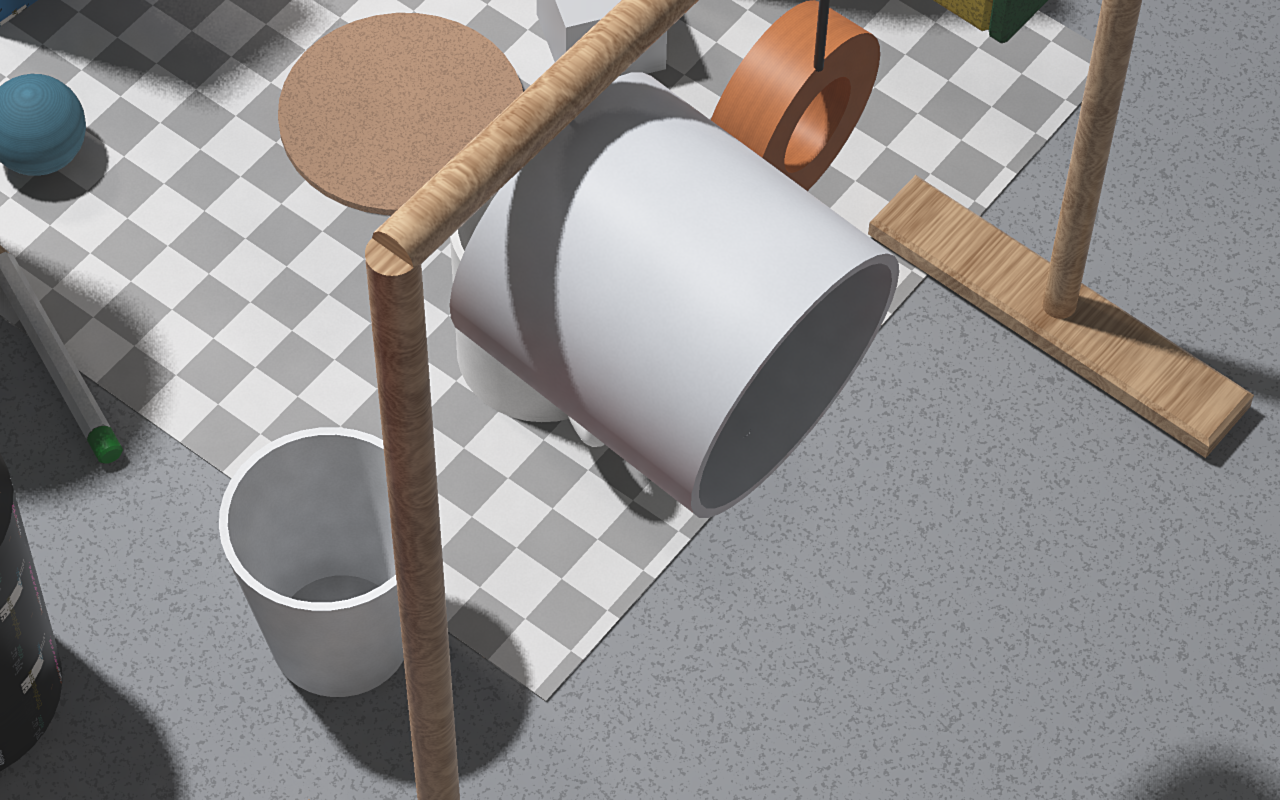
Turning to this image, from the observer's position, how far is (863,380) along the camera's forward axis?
51.55 inches

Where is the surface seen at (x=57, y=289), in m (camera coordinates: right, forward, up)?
(-0.225, 1.326, 0.043)

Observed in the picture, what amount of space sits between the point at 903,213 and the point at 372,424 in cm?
22.3

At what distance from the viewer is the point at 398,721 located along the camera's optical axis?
1.229 metres

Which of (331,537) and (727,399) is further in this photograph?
(331,537)

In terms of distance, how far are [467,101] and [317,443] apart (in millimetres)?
226

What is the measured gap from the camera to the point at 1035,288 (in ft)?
4.321

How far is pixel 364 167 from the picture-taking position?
4.441 feet

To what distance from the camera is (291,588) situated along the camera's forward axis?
1.246 meters

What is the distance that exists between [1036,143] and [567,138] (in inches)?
22.02

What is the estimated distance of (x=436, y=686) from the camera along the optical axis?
3.220 ft

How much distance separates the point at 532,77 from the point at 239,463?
0.696 feet

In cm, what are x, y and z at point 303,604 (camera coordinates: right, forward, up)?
(-11.4, 115.7, -6.9)

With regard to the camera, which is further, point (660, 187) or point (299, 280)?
point (299, 280)

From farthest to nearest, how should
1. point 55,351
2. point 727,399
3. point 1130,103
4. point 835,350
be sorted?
point 1130,103
point 55,351
point 835,350
point 727,399

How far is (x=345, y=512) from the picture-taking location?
1.226 m

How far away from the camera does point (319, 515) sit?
4.024 ft
